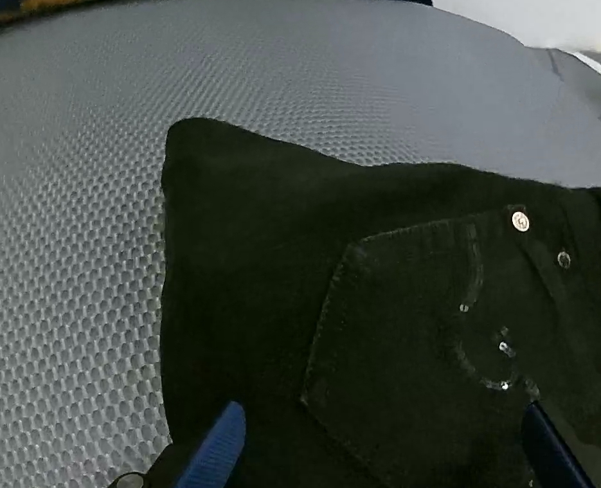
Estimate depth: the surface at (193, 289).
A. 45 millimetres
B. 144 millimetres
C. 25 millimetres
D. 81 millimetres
B. 144 millimetres
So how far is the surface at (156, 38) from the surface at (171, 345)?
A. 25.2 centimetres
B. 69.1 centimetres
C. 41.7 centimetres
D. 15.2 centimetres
A. 25.2 centimetres
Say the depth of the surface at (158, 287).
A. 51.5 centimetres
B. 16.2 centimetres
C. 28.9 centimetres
B. 16.2 centimetres
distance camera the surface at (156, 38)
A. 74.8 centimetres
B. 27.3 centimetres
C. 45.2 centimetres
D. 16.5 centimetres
B. 27.3 centimetres
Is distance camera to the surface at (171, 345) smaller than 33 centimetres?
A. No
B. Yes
B. Yes
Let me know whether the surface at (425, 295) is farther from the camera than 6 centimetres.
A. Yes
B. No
A. Yes
